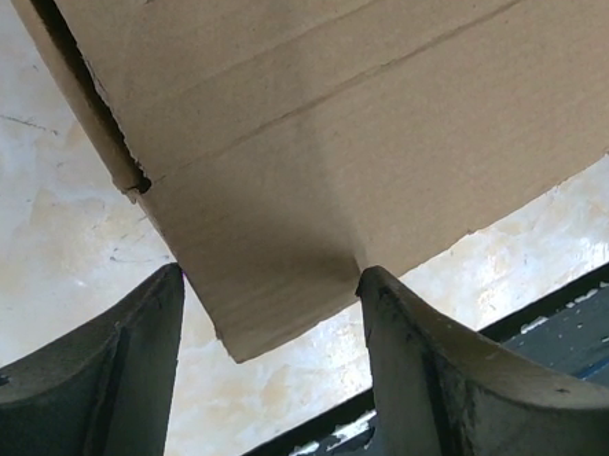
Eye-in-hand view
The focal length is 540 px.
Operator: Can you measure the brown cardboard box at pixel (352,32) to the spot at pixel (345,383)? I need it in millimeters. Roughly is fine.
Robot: 198
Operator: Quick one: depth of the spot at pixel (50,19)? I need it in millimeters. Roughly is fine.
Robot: 118
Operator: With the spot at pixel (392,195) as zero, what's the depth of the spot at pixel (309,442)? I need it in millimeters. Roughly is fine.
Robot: 134
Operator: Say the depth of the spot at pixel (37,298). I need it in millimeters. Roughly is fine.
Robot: 199
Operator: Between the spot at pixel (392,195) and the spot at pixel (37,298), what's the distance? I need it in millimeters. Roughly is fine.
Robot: 139
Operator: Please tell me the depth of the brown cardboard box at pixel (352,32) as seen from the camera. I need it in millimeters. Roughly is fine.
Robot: 135
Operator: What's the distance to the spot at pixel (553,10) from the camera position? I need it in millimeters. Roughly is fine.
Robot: 157
